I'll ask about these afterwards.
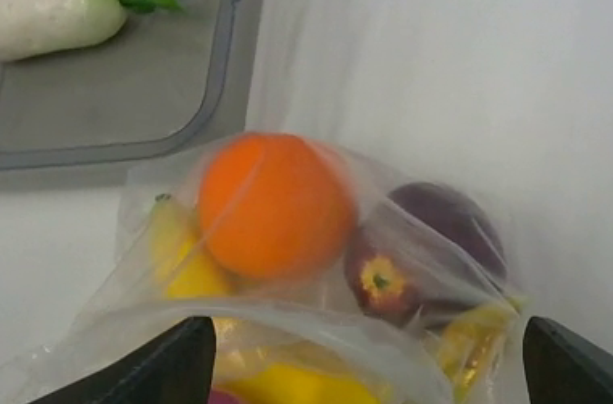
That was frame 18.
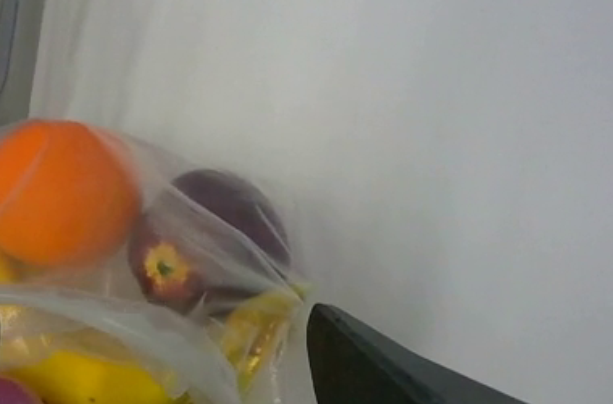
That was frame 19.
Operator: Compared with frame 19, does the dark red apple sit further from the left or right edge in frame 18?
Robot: left
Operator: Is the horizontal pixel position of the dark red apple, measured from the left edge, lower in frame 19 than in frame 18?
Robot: yes
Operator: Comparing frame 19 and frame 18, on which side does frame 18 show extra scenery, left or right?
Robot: left
